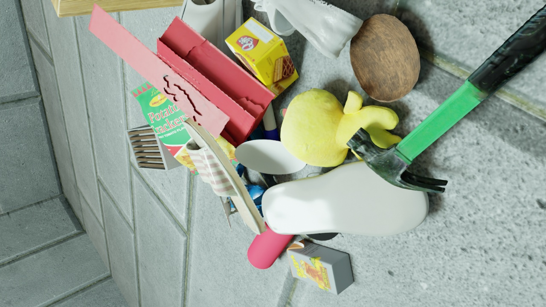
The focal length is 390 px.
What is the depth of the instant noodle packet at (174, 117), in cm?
88.7
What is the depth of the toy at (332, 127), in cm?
59.8
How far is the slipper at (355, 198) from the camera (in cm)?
62.3
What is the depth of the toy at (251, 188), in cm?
86.2
